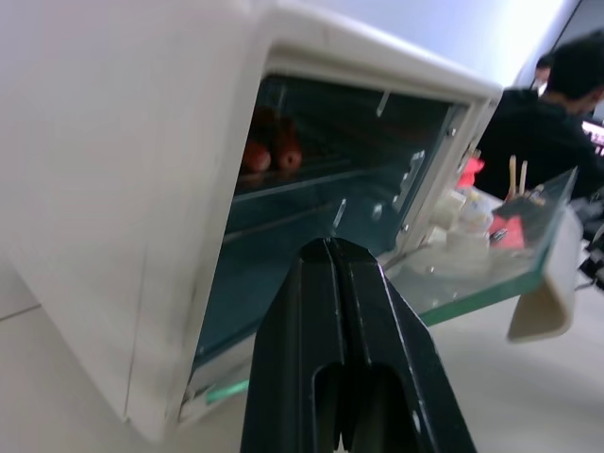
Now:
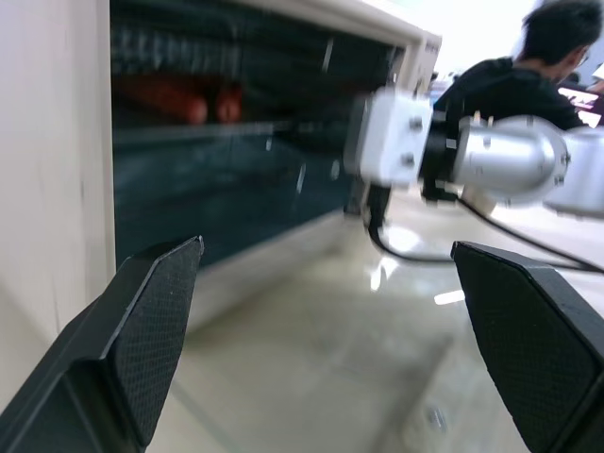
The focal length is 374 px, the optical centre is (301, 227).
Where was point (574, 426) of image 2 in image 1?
on the gripper
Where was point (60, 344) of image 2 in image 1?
on the gripper
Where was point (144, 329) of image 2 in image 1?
on the gripper
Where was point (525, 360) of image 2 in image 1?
on the gripper
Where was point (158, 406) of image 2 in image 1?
on the gripper
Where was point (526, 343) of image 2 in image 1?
on the gripper
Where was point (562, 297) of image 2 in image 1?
on the gripper
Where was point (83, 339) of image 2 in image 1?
on the gripper
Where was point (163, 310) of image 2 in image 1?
on the gripper
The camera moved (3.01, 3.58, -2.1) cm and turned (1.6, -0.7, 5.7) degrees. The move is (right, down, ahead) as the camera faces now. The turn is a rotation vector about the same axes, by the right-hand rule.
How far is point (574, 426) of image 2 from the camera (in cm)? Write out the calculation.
Same point in image 1: it moves with the camera, so can't triangulate
Depth ≈ 6.0 cm
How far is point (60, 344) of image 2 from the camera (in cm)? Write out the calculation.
Same point in image 1: it moves with the camera, so can't triangulate
Depth ≈ 5.8 cm
